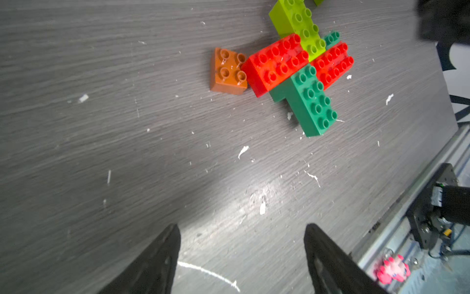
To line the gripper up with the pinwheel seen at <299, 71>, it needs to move 5.9 cm to the right.
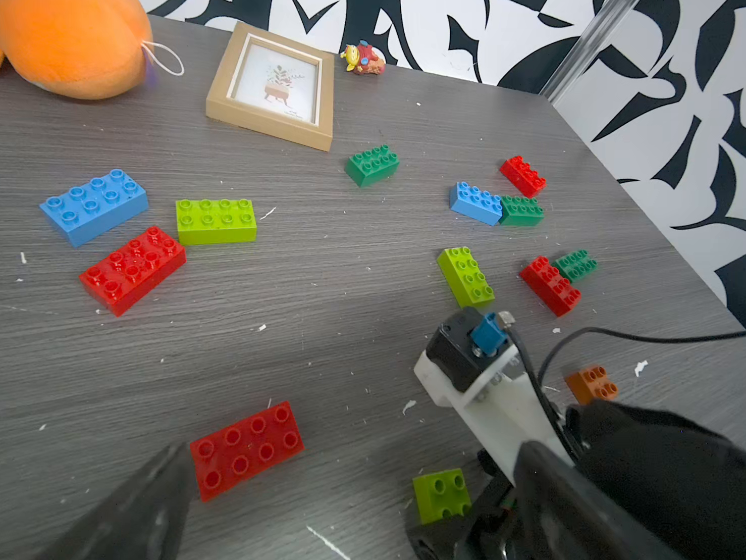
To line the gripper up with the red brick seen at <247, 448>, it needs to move 6.3 cm to the left.
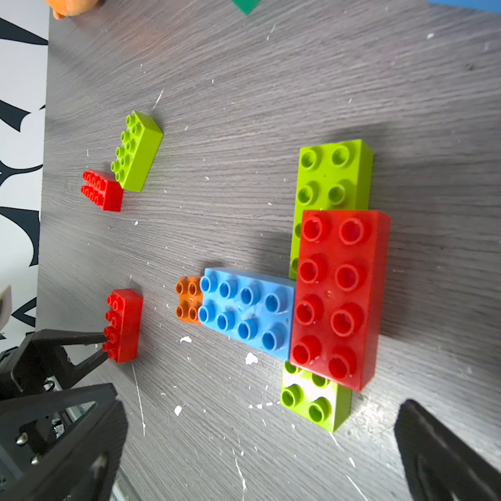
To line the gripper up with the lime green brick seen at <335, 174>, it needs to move 3.1 cm to the right.
